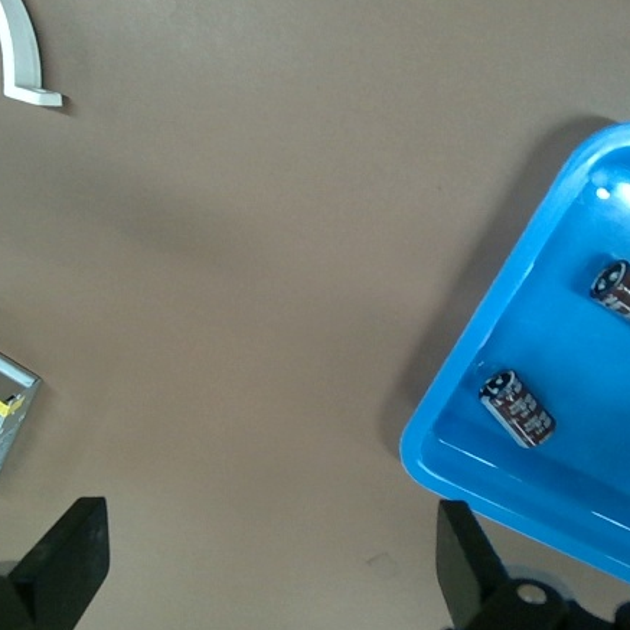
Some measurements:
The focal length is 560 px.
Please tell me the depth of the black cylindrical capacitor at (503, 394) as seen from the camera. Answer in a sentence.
It's 14.2 inches away.
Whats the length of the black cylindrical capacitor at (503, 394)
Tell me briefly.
Around 2.1 inches long.
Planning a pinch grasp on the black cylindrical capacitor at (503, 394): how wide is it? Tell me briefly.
About 1.1 inches across.
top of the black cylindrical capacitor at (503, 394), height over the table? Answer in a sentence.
It reaches 1.3 inches.
